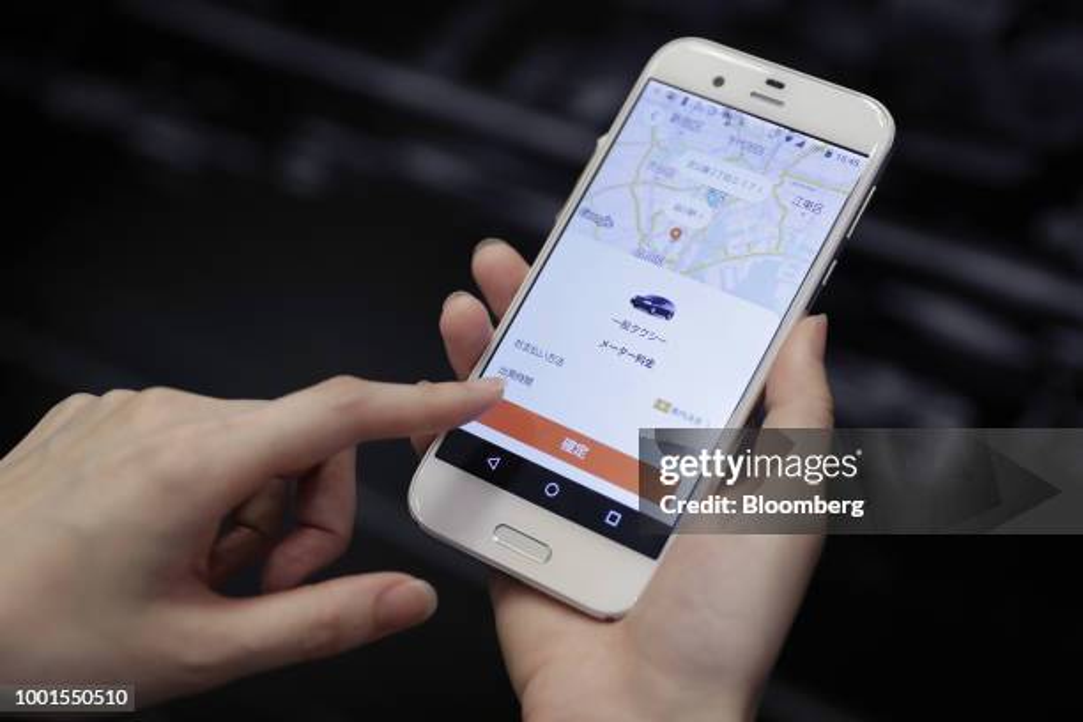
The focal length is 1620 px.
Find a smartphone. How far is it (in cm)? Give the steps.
Pixel: (653, 315)
Endpoints: (494, 565), (797, 71)
Apparent size = sqrt((797 - 494)**2 + (565 - 71)**2) = 580 px
Actual size ~ 14.0 cm
Depth = focal length * actual size / apparent size = 1620 * 14.0 / 580 = 39.1 cm
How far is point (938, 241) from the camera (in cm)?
48.9
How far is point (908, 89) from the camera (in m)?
0.493
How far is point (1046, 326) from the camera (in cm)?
47.9
